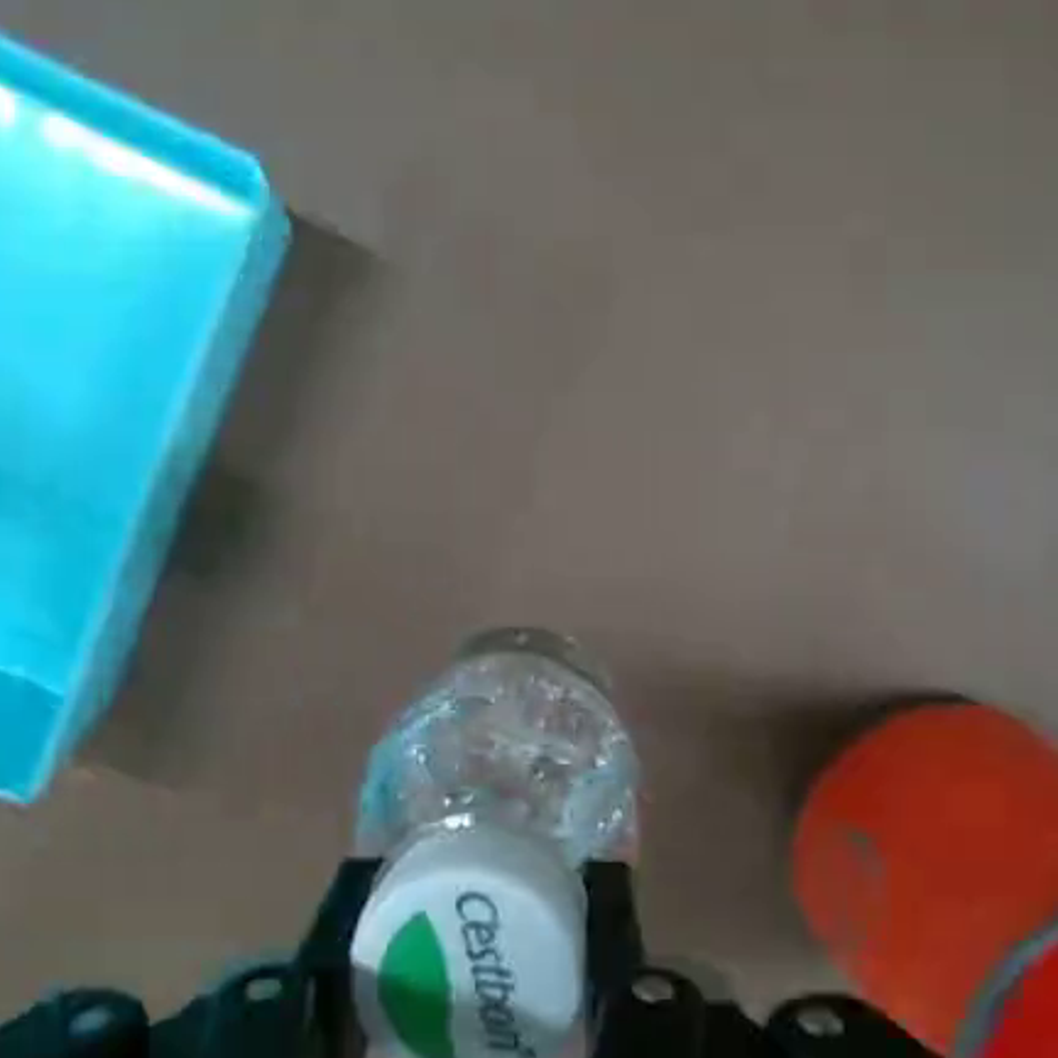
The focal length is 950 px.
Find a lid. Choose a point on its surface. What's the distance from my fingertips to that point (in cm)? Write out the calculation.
Where the fingertips would meet: pixel (487, 909), depth ≈ 15.6 cm
Lid: pixel (466, 956), depth ≈ 12.3 cm
Forward = object depth - fingertip depth = 12.3 - 15.6 = -3.3 cm
Right of the fingertips ≈ -0.1 cm
Down from the fingertips ≈ -0.5 cm
Total distance = √(forward² + right² + down²) = √((-3.3)² + (-0.1)² + (-0.5)²) = 3.3 cm
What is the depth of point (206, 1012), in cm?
10.5
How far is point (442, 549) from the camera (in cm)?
54.1
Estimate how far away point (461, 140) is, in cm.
49.2
